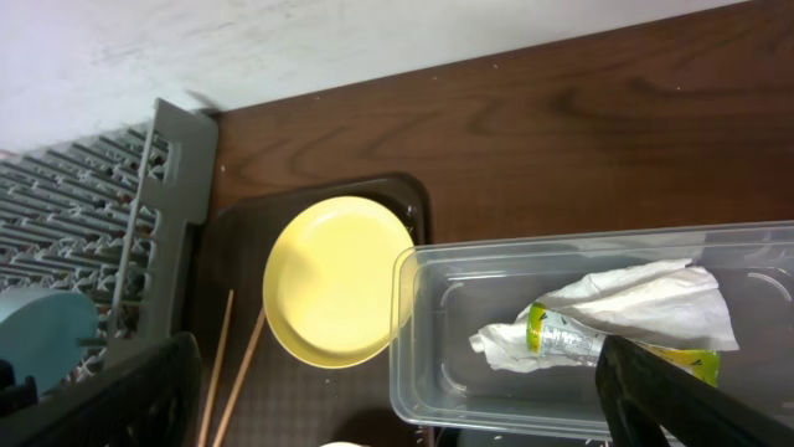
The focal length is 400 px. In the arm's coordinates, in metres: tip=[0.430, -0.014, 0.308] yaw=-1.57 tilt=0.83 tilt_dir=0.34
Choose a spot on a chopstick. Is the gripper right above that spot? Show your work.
Chopstick: at (227, 317)
Going straight down, the gripper lands at: (509, 366)
Gap right in the image ≈ -0.327 m
Gap up in the image ≈ 0.053 m
Image right, in the arm's axes = (cos(yaw), sin(yaw)) = (cos(-1.57), sin(-1.57)) = (0.001, -1.000)
Image up, in the arm's axes = (-sin(yaw), cos(yaw)) = (1.000, 0.001)
Move = gap right × image right + gap up × image up = -0.327 × (0.001, -1.000) + 0.053 × (1.000, 0.001) = (0.053, 0.327) m
Goal = tip + move = (0.430, -0.014) + (0.053, 0.327) = (0.483, 0.313) m
Length of the move = √(0.053² + 0.327²) = 0.331 m
Lined up (within 0.02 m)? 0.331 ≥ 0.02, so no
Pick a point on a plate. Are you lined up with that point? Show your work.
Plate: at (340, 246)
Going straight down, the gripper lands at: (509, 366)
Gap right in the image ≈ -0.178 m
Gap up in the image ≈ 0.129 m
Image right, in the arm's axes = (cos(yaw), sin(yaw)) = (cos(-1.57), sin(-1.57)) = (0.001, -1.000)
Image up, in the arm's axes = (-sin(yaw), cos(yaw)) = (1.000, 0.001)
Move = gap right × image right + gap up × image up = -0.178 × (0.001, -1.000) + 0.129 × (1.000, 0.001) = (0.129, 0.178) m
Goal = tip + move = (0.430, -0.014) + (0.129, 0.178) = (0.559, 0.164) m
Length of the move = √(0.129² + 0.178²) = 0.220 m
Lined up (within 0.02 m)? 0.220 ≥ 0.02, so no
